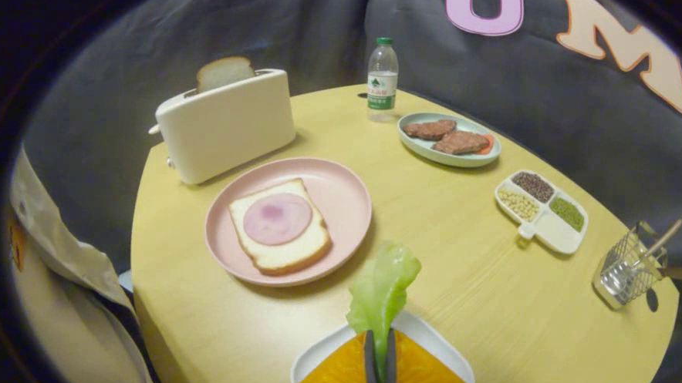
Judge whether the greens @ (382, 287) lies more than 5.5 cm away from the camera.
Yes.
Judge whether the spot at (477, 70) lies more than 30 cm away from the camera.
Yes.
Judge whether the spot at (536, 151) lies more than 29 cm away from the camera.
Yes.
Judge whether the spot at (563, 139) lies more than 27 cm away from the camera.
Yes.
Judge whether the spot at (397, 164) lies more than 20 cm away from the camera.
Yes.
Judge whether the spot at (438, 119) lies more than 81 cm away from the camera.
No.
